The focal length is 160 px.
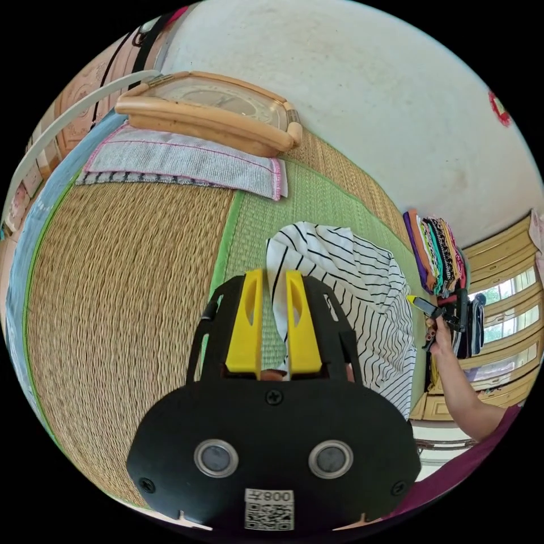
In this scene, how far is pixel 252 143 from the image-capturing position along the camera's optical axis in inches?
9.45

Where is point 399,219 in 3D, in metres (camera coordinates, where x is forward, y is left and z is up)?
(0.763, -0.770, 0.353)

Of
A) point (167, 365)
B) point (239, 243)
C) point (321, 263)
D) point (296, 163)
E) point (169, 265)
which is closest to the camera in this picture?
point (167, 365)

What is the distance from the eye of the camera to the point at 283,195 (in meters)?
0.28

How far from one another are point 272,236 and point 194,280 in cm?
13.8

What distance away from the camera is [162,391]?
12.8cm

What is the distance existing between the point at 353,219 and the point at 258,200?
306 millimetres

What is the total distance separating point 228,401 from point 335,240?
13.58 inches

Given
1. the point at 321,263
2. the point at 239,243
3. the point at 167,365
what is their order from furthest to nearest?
1. the point at 321,263
2. the point at 239,243
3. the point at 167,365

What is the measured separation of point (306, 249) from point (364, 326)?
21.2 centimetres

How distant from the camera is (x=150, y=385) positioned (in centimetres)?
12.2

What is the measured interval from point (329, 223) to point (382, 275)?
23.5 centimetres

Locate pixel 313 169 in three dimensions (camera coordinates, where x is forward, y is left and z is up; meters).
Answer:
(0.379, -0.108, 0.301)

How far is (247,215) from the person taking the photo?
0.24m

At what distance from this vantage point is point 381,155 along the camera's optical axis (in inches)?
20.86

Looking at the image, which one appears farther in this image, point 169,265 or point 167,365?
point 169,265

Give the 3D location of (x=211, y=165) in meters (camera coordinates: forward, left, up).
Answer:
(0.206, 0.100, 0.177)

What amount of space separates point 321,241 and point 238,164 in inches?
8.19

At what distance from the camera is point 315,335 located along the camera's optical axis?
75 millimetres

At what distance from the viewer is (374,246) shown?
1.424ft

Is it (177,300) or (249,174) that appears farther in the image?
(249,174)

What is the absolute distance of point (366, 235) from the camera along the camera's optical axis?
1.400 feet

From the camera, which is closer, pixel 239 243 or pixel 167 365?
pixel 167 365
